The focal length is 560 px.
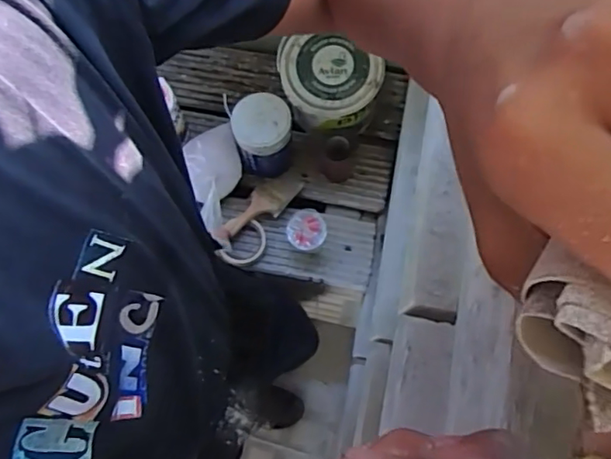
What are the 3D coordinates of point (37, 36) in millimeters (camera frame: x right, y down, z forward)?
(-121, -87, 252)

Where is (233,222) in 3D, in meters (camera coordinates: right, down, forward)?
(-0.138, -0.014, 1.064)

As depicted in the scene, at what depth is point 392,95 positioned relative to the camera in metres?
1.129

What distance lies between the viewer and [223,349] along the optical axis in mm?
475

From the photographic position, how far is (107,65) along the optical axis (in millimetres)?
296

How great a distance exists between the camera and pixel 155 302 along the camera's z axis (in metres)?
0.342

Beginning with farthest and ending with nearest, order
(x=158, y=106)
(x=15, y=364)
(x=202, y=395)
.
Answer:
(x=202, y=395) > (x=158, y=106) > (x=15, y=364)

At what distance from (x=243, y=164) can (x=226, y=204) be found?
0.299 ft

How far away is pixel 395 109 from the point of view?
112.3 centimetres

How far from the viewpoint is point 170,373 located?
385 millimetres

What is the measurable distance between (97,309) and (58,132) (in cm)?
9.4

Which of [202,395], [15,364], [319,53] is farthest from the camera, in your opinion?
[319,53]

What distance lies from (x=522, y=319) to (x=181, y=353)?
0.312 metres

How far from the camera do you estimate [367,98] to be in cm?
94.5

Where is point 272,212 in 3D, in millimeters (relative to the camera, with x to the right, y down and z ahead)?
(-63, -33, 1069)

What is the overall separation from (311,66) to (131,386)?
73.1 centimetres

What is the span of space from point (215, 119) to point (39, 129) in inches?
36.35

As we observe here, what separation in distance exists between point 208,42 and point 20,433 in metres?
0.243

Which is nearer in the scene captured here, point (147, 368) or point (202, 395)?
point (147, 368)

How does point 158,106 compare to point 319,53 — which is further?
point 319,53

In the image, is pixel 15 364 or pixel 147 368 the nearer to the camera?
pixel 15 364

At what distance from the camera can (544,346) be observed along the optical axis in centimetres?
12.1

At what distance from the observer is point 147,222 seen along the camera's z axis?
320mm
